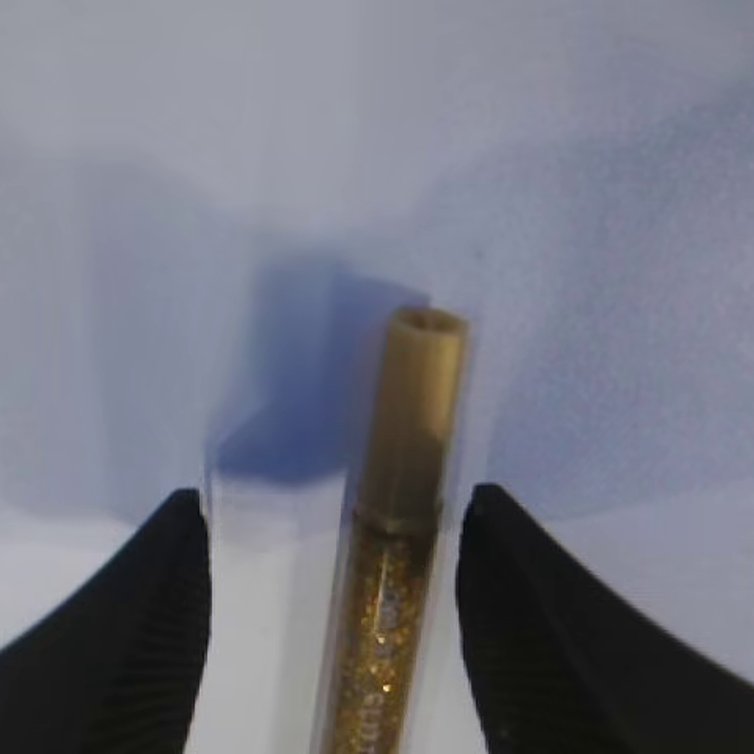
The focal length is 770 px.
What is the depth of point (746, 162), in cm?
11.2
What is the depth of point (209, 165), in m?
0.108
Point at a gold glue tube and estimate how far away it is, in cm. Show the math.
Position in the image: (396, 509)
Edge pixels: (353, 526), (433, 540)
Apparent size = sqrt((433 - 353)**2 + (540 - 526)**2) = 81 px
True size ~ 1.3 cm
Depth = focal length * true size / apparent size = 770 * 1.3 / 81 = 12.4 cm
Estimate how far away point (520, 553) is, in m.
0.095
